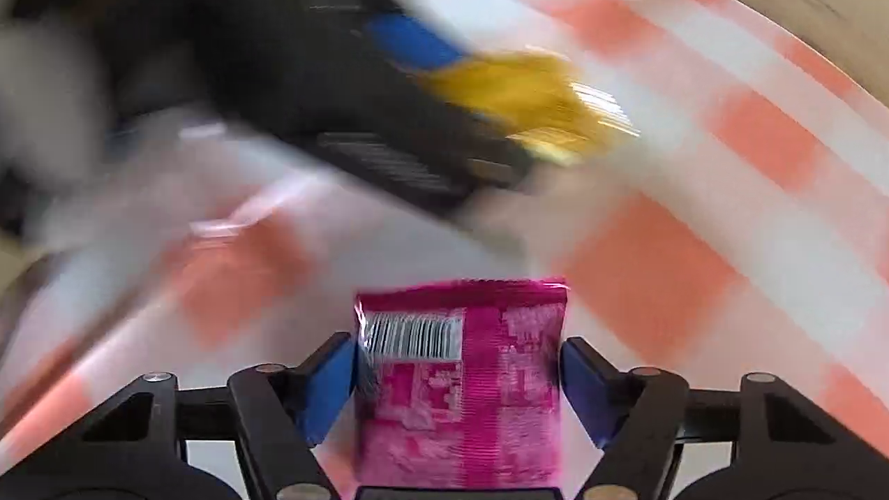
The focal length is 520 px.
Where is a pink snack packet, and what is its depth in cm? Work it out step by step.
Position in the image: (459, 361)
Endpoints: (358, 384), (558, 383)
Span in the image = sqrt((558 - 358)^2 + (384 - 383)^2) = 200 px
Real span: about 4.9 cm
Depth = focal length * real span / span in the image = 520 * 4.9 / 200 = 12.7 cm
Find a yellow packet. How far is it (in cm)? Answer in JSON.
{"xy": [533, 93], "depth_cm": 19.0}
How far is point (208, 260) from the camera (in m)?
0.19
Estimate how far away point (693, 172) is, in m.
0.21
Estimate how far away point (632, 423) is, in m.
0.07
